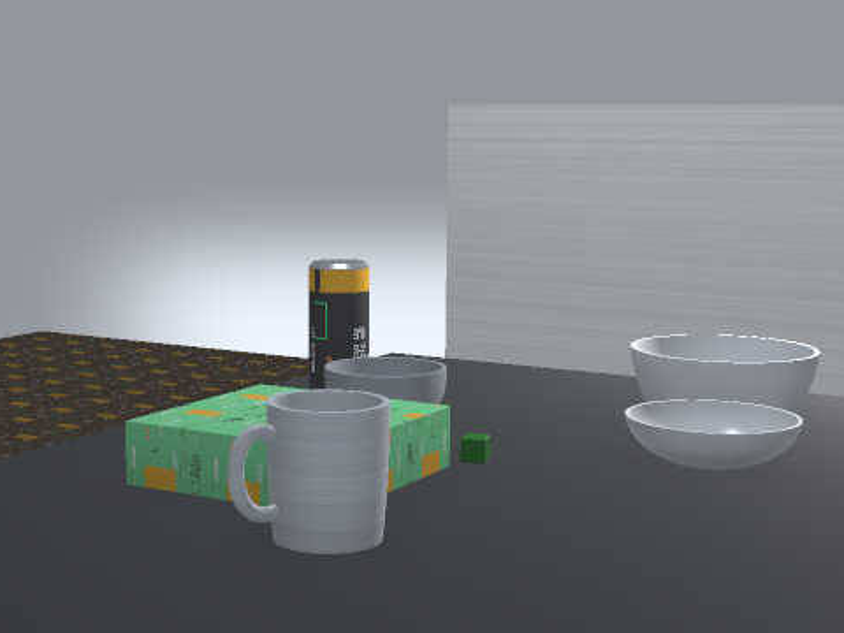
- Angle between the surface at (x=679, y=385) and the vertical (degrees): 16
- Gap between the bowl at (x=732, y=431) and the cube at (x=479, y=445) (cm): 10.4
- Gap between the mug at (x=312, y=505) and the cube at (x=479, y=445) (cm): 19.4
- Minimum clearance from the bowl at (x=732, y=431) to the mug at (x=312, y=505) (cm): 26.0
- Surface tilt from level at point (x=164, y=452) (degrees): 90
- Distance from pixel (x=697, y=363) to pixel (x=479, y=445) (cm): 21.3
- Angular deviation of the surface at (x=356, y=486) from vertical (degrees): 3
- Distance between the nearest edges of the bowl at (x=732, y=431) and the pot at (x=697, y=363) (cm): 1.9
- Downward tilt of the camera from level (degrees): 8
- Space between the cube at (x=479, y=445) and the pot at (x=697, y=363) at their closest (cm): 18.4
